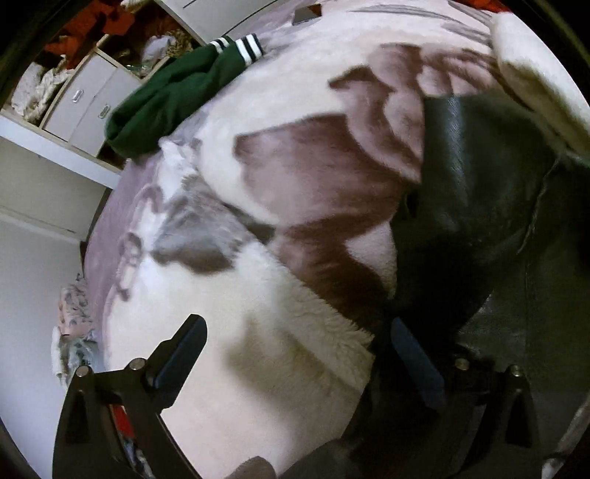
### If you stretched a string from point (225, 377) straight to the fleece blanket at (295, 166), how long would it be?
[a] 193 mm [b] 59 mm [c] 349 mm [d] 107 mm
[a] 193 mm

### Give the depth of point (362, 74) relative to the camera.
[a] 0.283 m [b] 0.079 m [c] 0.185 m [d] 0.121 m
[c] 0.185 m

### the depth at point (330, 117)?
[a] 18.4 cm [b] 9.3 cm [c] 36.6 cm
[a] 18.4 cm

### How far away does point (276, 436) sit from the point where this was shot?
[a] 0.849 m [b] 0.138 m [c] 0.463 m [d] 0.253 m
[b] 0.138 m

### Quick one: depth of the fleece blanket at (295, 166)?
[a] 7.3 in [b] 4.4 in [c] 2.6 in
[a] 7.3 in

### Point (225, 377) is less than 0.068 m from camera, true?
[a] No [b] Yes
[a] No

